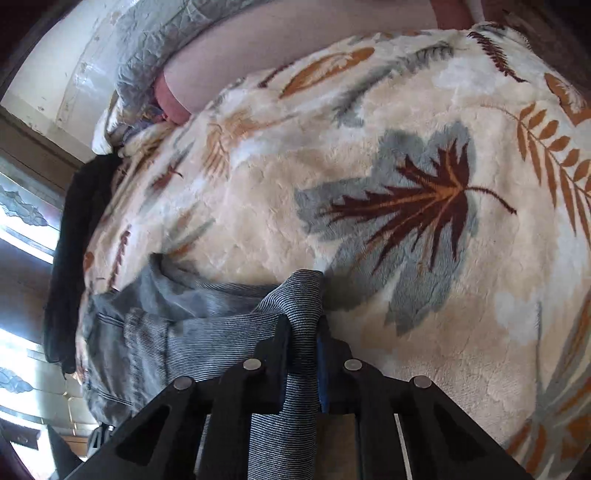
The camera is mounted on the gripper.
Which of the striped cloth at (x=295, y=332) and the surface at (x=238, y=390) is at the greater distance from the camera? Answer in a sentence. Of the striped cloth at (x=295, y=332) and the surface at (x=238, y=390), the one farther from the camera is the striped cloth at (x=295, y=332).
Is the surface at (x=302, y=238) less than 30 centimeters away from where the picture was taken? yes
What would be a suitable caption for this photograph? A robotic gripper reaches towards a grey-blue garment on leaf-patterned bedding.
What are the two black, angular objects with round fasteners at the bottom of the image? They are the fingers of a gripper.
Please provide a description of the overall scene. A cream-coloured fabric printed with autumn leaves covers most of the view, with grey quilted and pinkish fabric behind it. A grey-blue, finely striped garment lies on it near two black gripper fingers, and a black cloth hangs at the left edge. The image appears tilted, with brighter areas visible along the left side.
Please determine whether the surface at (x=128, y=379) is closer to the camera than the surface at (x=485, y=188). no
